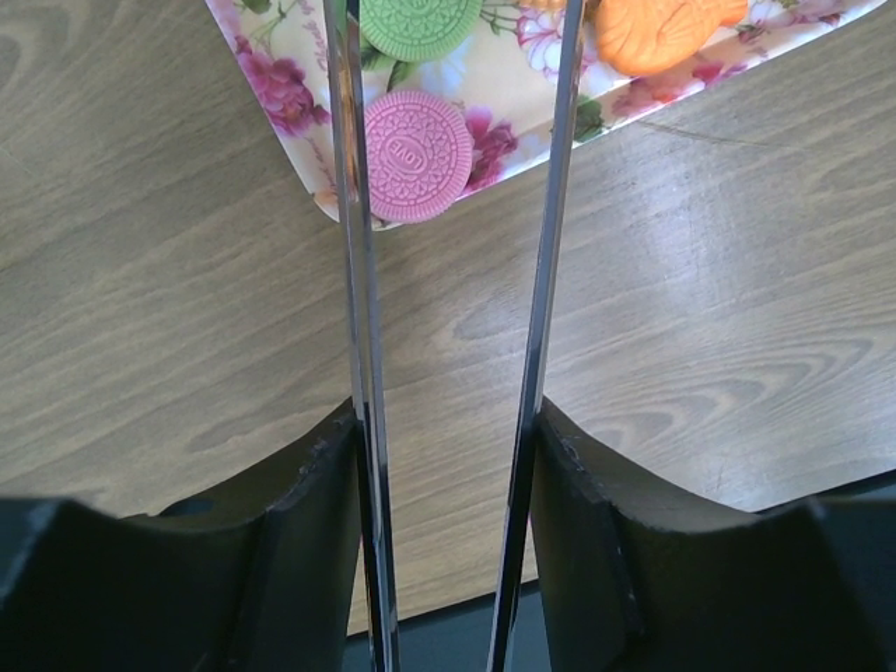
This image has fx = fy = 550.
How far do the arm's fingertips sit from the pink cookie seen at <417, 136>?
A. 0.065 metres
B. 0.205 metres
C. 0.095 metres
D. 0.139 metres
-> C
Would the floral-patterned rectangular tray seen at <499, 76> remain out ahead of the end effector after it moves 0.05 metres forward?
A. Yes
B. No
-> A
From the jaws, how far left or right is the floral-patterned rectangular tray seen at <499, 76> (metres)?
-> Right: 0.018 metres.
